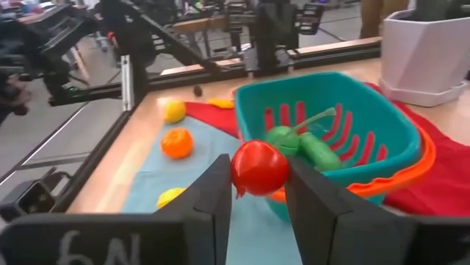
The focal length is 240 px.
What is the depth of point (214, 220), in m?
0.066
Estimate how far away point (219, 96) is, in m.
0.586
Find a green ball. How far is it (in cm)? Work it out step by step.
Position in the image: (289, 146)
Edges: (272, 129), (298, 149)
Span in the image = sqrt((298 - 272)^2 + (149 - 129)^2) = 33 px
Physical span: about 4.6 cm
Depth = focal length * physical span / span in the image = 240 * 4.6 / 33 = 33.5 cm
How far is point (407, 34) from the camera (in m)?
0.377
